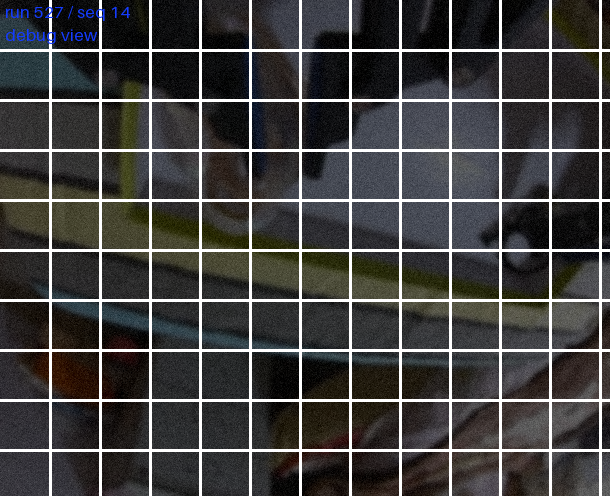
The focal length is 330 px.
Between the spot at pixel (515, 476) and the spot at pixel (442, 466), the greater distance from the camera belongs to the spot at pixel (515, 476).
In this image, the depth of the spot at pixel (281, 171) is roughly 12.2 cm.
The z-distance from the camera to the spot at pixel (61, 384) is 71.7 cm.
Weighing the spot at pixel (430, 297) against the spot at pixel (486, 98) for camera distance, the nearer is the spot at pixel (486, 98).
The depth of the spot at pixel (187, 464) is 63.1 cm.
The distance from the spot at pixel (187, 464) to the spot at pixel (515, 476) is 239.5 cm.
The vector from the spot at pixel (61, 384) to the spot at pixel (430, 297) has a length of 101.6 cm.
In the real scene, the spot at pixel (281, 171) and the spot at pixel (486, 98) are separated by 11.1 cm, point to point.
